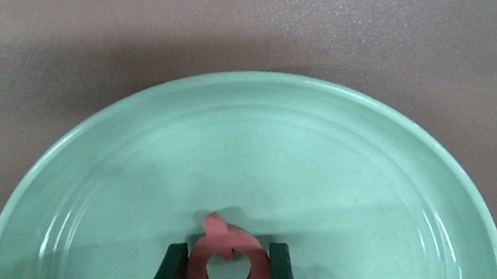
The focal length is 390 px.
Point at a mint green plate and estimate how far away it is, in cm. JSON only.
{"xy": [306, 163], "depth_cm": 15.7}
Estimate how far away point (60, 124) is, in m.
0.156
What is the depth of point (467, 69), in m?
0.156
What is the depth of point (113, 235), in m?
0.159
